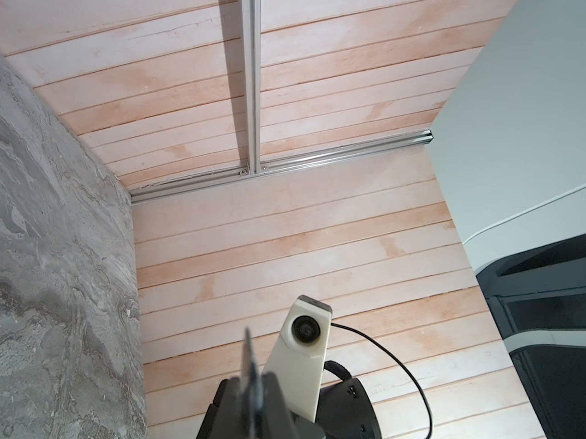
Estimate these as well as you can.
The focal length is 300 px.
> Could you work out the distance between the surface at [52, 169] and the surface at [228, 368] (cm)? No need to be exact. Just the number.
60
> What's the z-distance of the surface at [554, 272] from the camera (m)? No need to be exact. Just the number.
2.32
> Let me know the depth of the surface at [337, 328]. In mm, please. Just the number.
847
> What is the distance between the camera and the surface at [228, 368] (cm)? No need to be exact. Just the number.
78
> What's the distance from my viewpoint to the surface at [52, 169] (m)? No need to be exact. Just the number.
0.45
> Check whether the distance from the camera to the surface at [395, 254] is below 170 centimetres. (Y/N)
Y.
